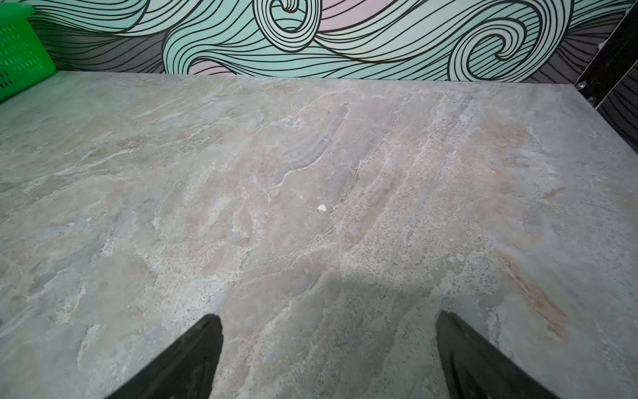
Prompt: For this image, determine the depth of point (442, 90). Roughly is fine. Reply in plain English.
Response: Looks like 32 cm.

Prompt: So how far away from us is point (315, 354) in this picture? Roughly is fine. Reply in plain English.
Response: It's 14 cm away.

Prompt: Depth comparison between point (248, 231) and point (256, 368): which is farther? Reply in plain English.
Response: I think point (248, 231).

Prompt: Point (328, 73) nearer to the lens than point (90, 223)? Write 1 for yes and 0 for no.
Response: 0

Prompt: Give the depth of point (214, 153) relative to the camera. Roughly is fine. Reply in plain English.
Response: Approximately 27 cm.

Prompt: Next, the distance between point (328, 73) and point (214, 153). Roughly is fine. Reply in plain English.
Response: Roughly 25 cm in a straight line.

